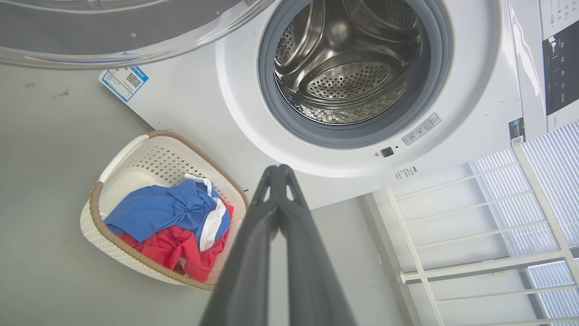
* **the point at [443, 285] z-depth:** 1645 mm
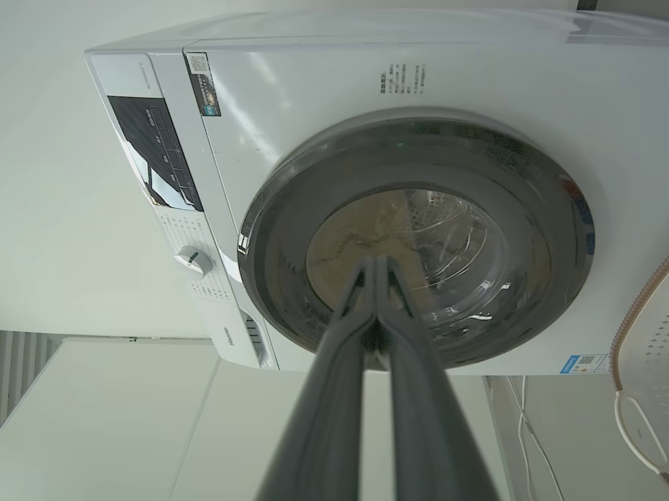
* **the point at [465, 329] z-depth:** 579 mm
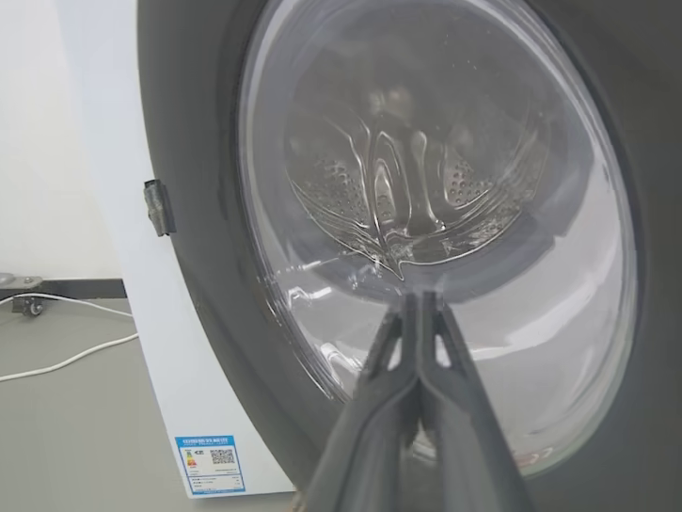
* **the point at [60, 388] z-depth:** 941 mm
